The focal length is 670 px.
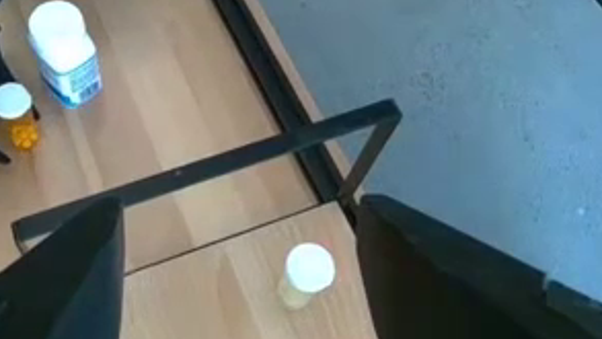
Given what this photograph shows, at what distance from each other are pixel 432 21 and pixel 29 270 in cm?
164.4

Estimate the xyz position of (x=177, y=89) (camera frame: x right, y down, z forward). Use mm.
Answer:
(-104, -66, 538)

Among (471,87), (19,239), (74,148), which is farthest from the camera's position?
(471,87)

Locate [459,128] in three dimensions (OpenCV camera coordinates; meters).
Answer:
(0.330, -0.092, 1.502)

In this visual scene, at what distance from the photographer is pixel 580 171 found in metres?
1.495

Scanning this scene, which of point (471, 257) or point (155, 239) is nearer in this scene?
point (471, 257)

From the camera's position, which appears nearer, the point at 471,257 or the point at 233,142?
the point at 471,257

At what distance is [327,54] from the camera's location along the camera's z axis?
153.5 cm

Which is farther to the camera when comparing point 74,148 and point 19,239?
point 74,148

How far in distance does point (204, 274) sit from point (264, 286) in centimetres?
3.9

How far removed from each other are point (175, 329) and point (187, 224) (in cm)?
9.7

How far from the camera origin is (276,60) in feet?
1.784

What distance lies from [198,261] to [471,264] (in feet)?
1.174

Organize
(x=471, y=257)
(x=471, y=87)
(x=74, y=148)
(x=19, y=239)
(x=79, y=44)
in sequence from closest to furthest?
1. (x=471, y=257)
2. (x=19, y=239)
3. (x=79, y=44)
4. (x=74, y=148)
5. (x=471, y=87)

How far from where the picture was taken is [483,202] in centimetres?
141.8

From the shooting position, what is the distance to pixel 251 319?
0.417 metres

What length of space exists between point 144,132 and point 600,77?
1387 mm

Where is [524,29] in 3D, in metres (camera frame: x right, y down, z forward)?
(0.522, -0.337, 1.669)

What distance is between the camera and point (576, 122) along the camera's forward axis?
156.1 cm

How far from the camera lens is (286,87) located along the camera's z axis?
533 millimetres

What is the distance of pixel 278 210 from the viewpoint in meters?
0.500

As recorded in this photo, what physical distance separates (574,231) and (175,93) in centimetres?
110.3

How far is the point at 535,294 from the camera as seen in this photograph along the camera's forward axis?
7.7 centimetres
